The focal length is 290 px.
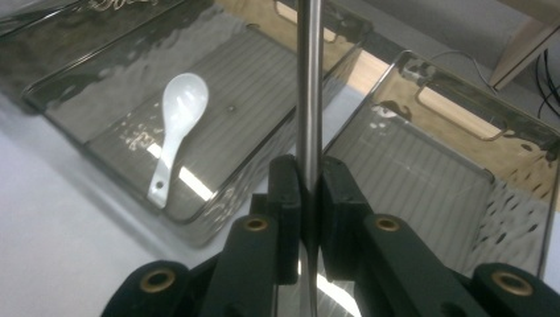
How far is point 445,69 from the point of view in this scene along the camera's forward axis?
260mm

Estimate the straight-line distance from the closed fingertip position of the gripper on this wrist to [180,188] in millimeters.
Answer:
171

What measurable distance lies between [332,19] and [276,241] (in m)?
0.30

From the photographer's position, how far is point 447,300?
0.05 meters

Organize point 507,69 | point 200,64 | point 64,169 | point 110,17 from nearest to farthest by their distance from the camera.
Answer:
point 64,169, point 110,17, point 200,64, point 507,69

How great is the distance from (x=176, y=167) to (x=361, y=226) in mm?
224

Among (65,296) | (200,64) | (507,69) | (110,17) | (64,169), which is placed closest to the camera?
(65,296)

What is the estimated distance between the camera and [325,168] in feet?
0.30

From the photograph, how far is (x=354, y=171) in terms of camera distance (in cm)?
28.5

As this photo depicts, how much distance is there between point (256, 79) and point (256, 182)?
0.445 feet

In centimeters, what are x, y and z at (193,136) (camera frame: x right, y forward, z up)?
(-8.4, 28.0, 2.2)

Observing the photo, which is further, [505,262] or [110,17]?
[110,17]

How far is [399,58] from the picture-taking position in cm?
27.4

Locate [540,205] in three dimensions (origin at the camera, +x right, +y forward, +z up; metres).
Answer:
(0.198, 0.216, -0.035)

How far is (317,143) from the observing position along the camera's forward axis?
0.09 m

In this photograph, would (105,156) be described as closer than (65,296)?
No

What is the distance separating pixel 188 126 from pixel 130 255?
0.12m

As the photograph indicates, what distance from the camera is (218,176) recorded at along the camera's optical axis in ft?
0.86

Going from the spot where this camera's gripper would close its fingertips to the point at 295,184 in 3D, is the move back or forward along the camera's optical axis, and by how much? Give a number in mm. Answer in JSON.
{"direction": "back", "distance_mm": 30}

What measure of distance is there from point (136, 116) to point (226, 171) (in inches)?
4.24

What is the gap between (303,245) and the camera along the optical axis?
87 millimetres

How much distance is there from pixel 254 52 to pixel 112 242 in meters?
0.25

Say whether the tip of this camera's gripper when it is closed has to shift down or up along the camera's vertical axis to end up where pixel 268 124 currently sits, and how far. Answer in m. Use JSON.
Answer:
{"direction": "up", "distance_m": 0.042}

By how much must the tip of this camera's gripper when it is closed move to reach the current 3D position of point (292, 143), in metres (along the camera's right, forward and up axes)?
(0.004, 0.165, 0.022)

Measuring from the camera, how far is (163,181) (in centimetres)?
23.9

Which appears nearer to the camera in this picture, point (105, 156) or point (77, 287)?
point (77, 287)

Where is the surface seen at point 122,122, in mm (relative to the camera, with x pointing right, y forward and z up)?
(-153, 278, 36)
